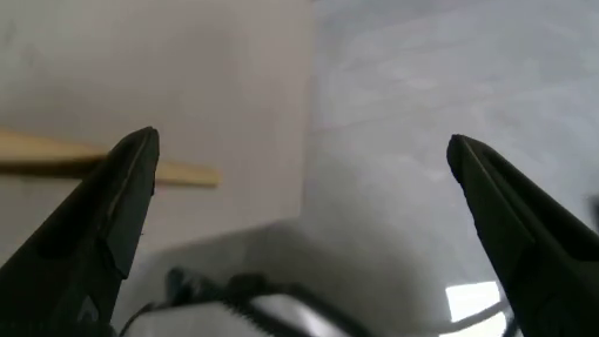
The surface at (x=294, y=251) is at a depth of 754 mm.
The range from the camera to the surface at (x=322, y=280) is 738 mm.
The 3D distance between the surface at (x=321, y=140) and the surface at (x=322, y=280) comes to 270 mm.
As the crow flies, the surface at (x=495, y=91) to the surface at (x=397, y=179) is 240 mm.
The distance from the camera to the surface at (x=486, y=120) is 714 mm.
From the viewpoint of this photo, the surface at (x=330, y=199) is 752 mm away.
